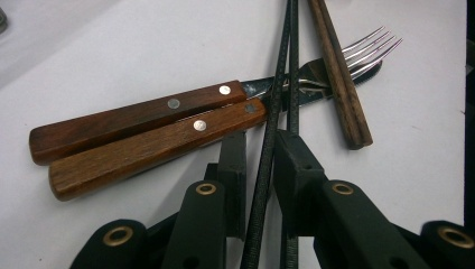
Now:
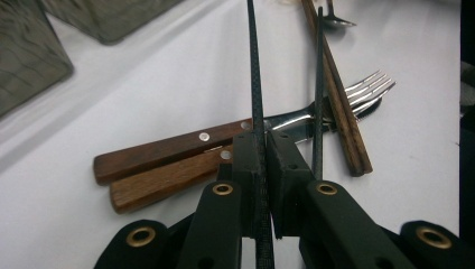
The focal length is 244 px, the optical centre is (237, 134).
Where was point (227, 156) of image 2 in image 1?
[202, 127]
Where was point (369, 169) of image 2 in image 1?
[368, 141]
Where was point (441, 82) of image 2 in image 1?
[447, 44]
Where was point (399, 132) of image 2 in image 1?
[401, 99]
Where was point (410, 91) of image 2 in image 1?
[413, 53]
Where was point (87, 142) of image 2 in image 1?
[26, 112]
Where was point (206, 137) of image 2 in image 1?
[176, 104]
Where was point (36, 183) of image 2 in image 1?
out of view
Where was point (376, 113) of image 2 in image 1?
[376, 78]
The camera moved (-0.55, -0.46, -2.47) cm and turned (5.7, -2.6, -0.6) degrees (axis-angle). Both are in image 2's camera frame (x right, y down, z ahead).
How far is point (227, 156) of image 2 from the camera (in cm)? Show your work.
In image 1: (202, 127)
Lens distortion: small
Corrected for the turn = (202, 127) rotated by (-5.7, 2.6, 0.6) degrees = (213, 151)
Disparity in x = 213 - 227 = -14 px
Pixels from centre = 213 - 237 = -24 px
Depth = (focal length * move right - pixels from centre * move ahead) / disparity = (244 * (-0.55) - (-24) * (-2.47)) / (-14) = (-134.2 - 59.28) / (-14) = -193.48 / (-14) = 13.8 cm
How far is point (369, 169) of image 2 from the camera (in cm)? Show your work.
In image 1: (368, 141)
Lens distortion: small
Corrected for the turn = (368, 141) rotated by (-5.7, 2.6, 0.6) degrees = (384, 167)
Disparity in x = 384 - 369 = 15 px
Pixels from centre = 384 - 237 = 147 px
Depth = (focal length * move right - pixels from centre * move ahead) / disparity = (244 * (-0.55) - 147 * (-2.47)) / 15 = (-134.2 - (-363.09)) / 15 = 228.89 / 15 = 15.3 cm
